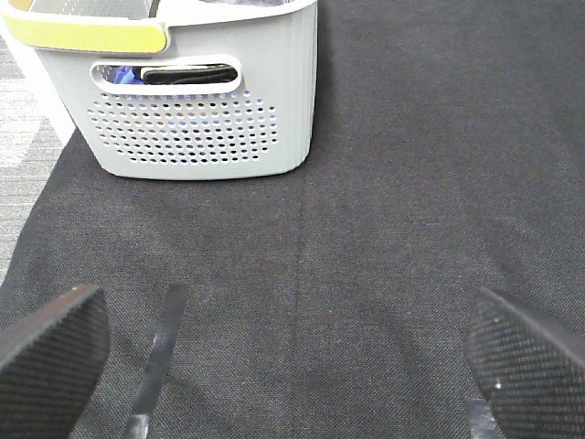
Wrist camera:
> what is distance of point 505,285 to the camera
Point 505,285 sits about 37.8 centimetres away.
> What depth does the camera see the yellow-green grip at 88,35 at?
It's roughly 33.2 centimetres from the lens.
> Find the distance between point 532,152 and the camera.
47.2 centimetres or so.
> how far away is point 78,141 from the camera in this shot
52.4 centimetres or so.
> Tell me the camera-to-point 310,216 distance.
Roughly 43.4 centimetres from the viewpoint.
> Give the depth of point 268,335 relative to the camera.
I'd say 36.1 centimetres.
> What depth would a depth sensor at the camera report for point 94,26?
It's roughly 32.7 centimetres from the lens.
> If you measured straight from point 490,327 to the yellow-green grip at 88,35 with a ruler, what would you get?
My estimate is 33.3 centimetres.
